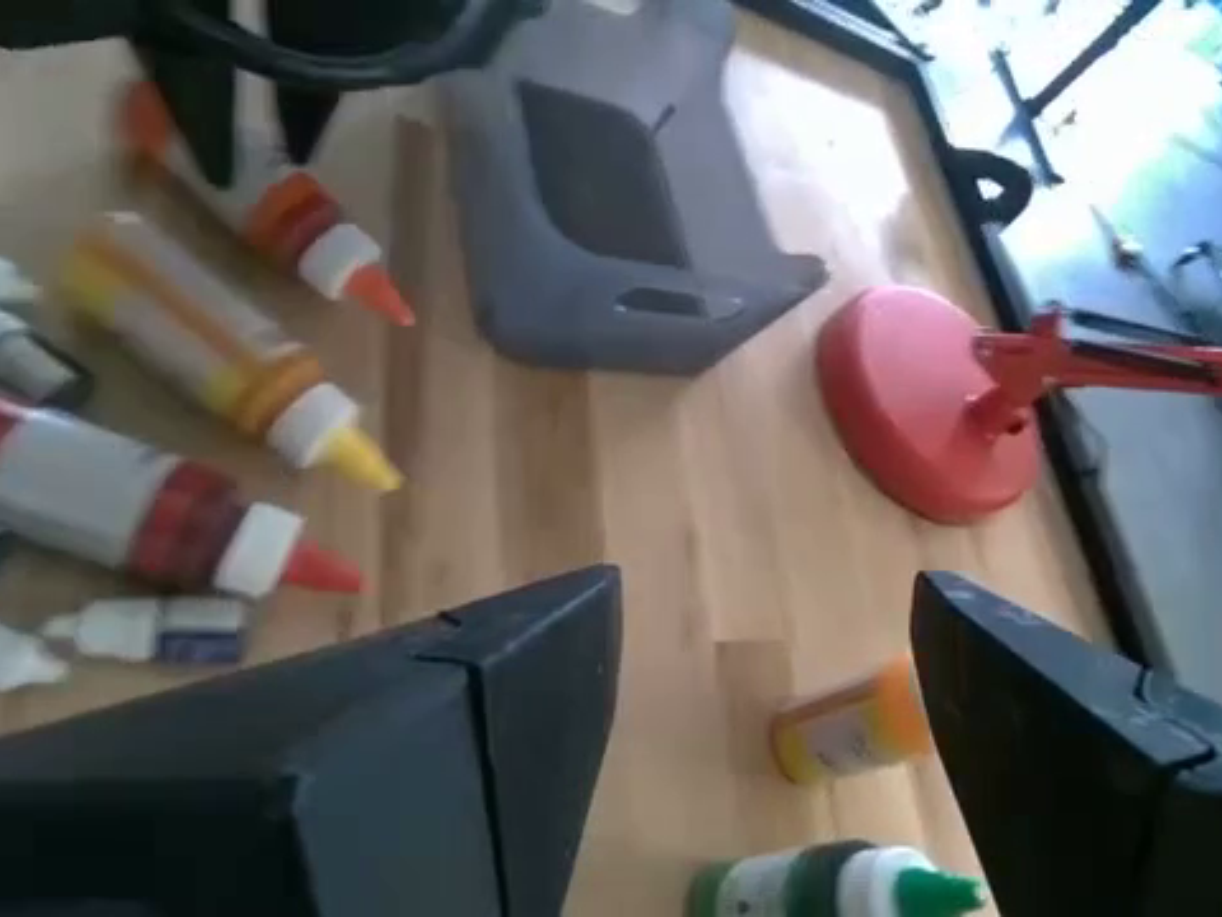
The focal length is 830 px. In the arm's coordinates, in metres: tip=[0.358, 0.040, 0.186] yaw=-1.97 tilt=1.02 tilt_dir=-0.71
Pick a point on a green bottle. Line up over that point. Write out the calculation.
Green bottle: at (833, 880)
Going straight down, the gripper lands at: (449, 832)
Error right in the image ≈ 0.093 m
Error up in the image ≈ -0.015 m
Image right, in the arm's axes = (cos(yaw), sin(yaw)) = (cos(-1.97), sin(-1.97)) = (-0.389, -0.921)
Image up, in the arm's axes = (-sin(yaw), cos(yaw)) = (0.921, -0.389)
Move = error right · image right + error up · image up = 0.093 · (-0.389, -0.921) + (-0.015) · (0.921, -0.389) = (-0.050, -0.080) m
Goal = tip + move = (0.358, 0.040) + (-0.050, -0.080) = (0.308, -0.040) m
Distance to move = √((-0.050)² + (-0.080)²) = 0.094 m
Lined up before the move (within 0.02 m)? 0.094 ≥ 0.02, so no
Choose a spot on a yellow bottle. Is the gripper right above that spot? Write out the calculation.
Yellow bottle: at (138, 289)
Going straight down, the gripper lands at: (449, 832)
Error right in the image ≈ -0.131 m
Error up in the image ≈ 0.143 m
Image right, in the arm's axes = (cos(yaw), sin(yaw)) = (cos(-1.97), sin(-1.97)) = (-0.389, -0.921)
Image up, in the arm's axes = (-sin(yaw), cos(yaw)) = (0.921, -0.389)
Move = error right · image right + error up · image up = -0.131 · (-0.389, -0.921) + 0.143 · (0.921, -0.389) = (0.183, 0.065) m
Goal = tip + move = (0.358, 0.040) + (0.183, 0.065) = (0.541, 0.105) m
Distance to move = √(0.183² + 0.065²) = 0.194 m
Lined up (within 0.02 m)? 0.194 ≥ 0.02, so no
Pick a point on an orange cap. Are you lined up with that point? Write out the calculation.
Orange cap: at (370, 289)
Going straight down, the gripper lands at: (449, 832)
Error right in the image ≈ -0.067 m
Error up in the image ≈ 0.181 m
Image right, in the arm's axes = (cos(yaw), sin(yaw)) = (cos(-1.97), sin(-1.97)) = (-0.389, -0.921)
Image up, in the arm's axes = (-sin(yaw), cos(yaw)) = (0.921, -0.389)
Move = error right · image right + error up · image up = -0.067 · (-0.389, -0.921) + 0.181 · (0.921, -0.389) = (0.193, -0.009) m
Goal = tip + move = (0.358, 0.040) + (0.193, -0.009) = (0.551, 0.031) m
Distance to move = √(0.193² + (-0.009)²) = 0.193 m
Lined up (within 0.02 m)? 0.193 ≥ 0.02, so no
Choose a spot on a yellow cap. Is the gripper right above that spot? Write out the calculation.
Yellow cap: at (355, 454)
Going straight down, the gripper lands at: (449, 832)
Error right in the image ≈ -0.056 m
Error up in the image ≈ 0.111 m
Image right, in the arm's axes = (cos(yaw), sin(yaw)) = (cos(-1.97), sin(-1.97)) = (-0.389, -0.921)
Image up, in the arm's axes = (-sin(yaw), cos(yaw)) = (0.921, -0.389)
Move = error right · image right + error up · image up = -0.056 · (-0.389, -0.921) + 0.111 · (0.921, -0.389) = (0.124, 0.008) m
Goal = tip + move = (0.358, 0.040) + (0.124, 0.008) = (0.482, 0.048) m
Distance to move = √(0.124² + 0.008²) = 0.124 m
Lined up (within 0.02 m)? 0.124 ≥ 0.02, so no
